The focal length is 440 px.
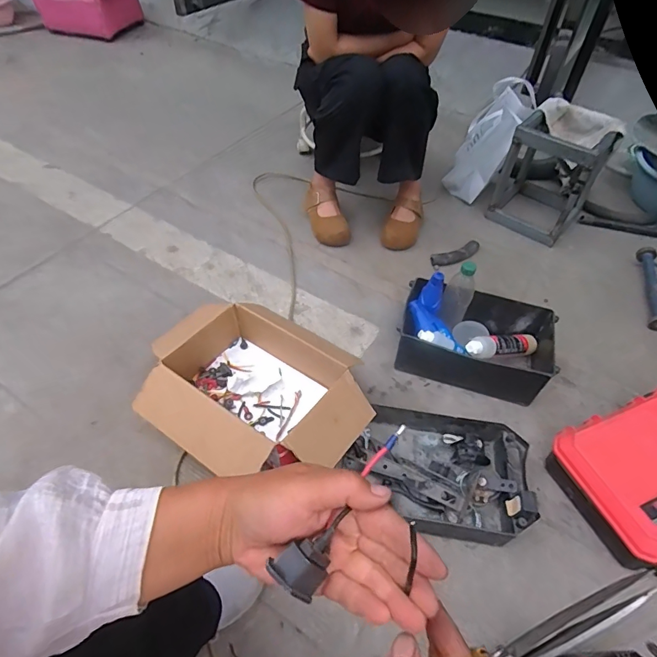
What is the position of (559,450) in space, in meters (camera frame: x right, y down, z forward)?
(0.447, 0.237, 0.849)

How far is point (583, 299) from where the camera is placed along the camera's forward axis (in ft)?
4.088

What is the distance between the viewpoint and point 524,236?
55.30 inches

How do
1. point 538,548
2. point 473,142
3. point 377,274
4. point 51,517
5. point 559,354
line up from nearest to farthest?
point 51,517 → point 538,548 → point 559,354 → point 377,274 → point 473,142

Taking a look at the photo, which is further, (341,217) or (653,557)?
(341,217)

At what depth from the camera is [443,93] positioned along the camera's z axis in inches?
83.19

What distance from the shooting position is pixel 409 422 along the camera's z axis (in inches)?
35.70

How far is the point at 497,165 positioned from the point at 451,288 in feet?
2.124

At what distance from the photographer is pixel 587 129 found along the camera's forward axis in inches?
52.81

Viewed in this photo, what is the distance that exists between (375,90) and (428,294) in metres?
0.541

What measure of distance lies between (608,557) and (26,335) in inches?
53.17

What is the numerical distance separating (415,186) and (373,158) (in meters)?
0.298

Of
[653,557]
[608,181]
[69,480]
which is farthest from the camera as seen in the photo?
[608,181]

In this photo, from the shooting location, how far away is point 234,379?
3.139ft

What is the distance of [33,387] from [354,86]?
102.1cm

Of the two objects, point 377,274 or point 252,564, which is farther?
point 377,274

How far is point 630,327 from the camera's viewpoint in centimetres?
119.9

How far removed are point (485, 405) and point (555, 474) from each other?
0.638 ft

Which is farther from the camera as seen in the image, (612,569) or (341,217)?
(341,217)

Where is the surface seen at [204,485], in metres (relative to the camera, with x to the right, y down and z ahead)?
(-0.088, 0.112, 0.316)

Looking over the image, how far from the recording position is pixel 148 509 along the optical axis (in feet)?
0.985

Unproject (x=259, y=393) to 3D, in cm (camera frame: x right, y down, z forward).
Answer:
(-15.0, 14.2, 96.3)

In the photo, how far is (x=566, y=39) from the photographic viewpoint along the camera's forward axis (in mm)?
1480
